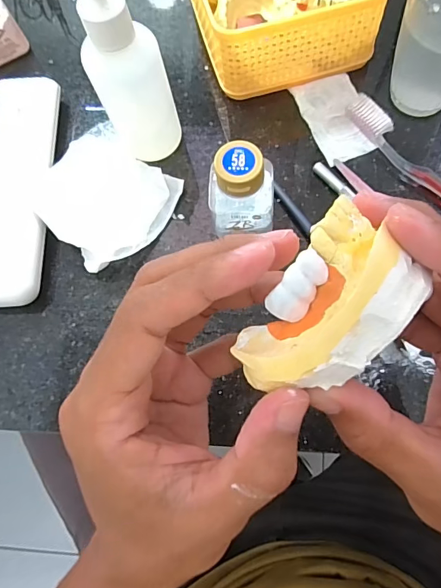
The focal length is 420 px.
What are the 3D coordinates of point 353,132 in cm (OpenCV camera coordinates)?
(10.6, -12.7, 32.5)

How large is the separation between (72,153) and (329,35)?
21.0 centimetres

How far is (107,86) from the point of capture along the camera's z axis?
0.883ft

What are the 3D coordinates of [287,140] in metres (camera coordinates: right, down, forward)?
(0.054, -0.121, 0.330)

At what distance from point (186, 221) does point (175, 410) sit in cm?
17.2

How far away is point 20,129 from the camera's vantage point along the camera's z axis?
0.330 meters

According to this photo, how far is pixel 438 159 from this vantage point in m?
0.311

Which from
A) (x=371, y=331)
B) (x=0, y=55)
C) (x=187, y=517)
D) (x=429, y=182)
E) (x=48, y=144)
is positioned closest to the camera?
(x=371, y=331)

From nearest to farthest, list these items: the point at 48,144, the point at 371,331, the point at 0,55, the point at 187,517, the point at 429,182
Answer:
the point at 371,331 < the point at 187,517 < the point at 429,182 < the point at 48,144 < the point at 0,55

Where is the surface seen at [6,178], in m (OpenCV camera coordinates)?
(-0.153, -0.084, 0.320)

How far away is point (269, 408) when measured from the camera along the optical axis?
0.419 ft

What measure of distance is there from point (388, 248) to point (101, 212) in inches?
9.69

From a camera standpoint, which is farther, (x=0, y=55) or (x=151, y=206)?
(x=0, y=55)

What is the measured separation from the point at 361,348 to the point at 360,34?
11.32 inches

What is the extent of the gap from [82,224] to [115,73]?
0.346 ft

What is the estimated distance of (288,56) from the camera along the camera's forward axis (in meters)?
0.312

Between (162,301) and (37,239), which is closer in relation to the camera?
(162,301)

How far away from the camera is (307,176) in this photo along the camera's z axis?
1.046 feet

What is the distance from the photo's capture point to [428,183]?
30.1 centimetres

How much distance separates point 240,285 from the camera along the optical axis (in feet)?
0.414

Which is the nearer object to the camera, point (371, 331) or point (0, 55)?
point (371, 331)

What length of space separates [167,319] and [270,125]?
25.8 centimetres

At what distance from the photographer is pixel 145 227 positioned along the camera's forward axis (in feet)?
1.038
